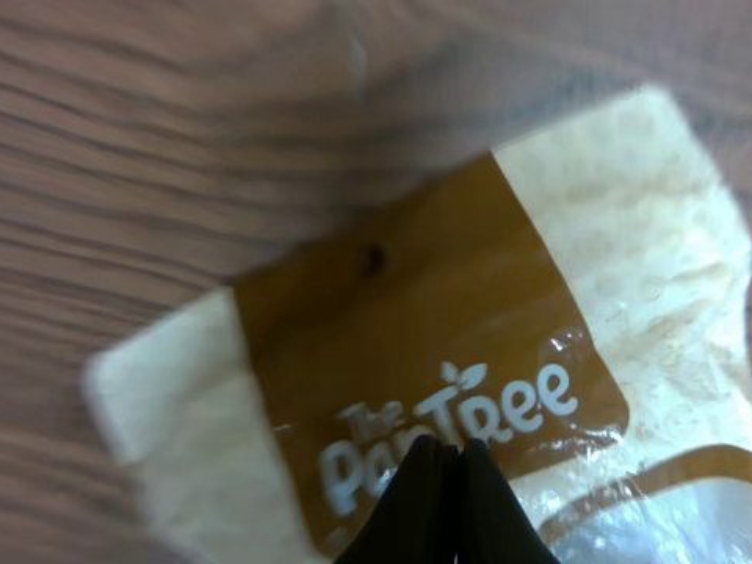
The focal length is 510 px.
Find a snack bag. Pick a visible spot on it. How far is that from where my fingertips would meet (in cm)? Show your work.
Where the fingertips would meet: at (445, 462), depth ~ 9.5 cm
Snack bag: at (516, 315), depth ~ 11.5 cm
Forward = object depth - fingertip depth = 11.5 - 9.5 = 2.0 cm
Right of the fingertips ~ 1.6 cm
Down from the fingertips ~ -2.6 cm
Total distance = sqrt(forward**2 + right**2 + down**2) = sqrt(2.0**2 + 1.6**2 + (-2.6)**2) = 3.6 cm
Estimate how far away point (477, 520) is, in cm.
6.4
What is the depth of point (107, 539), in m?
0.132
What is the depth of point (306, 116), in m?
0.120
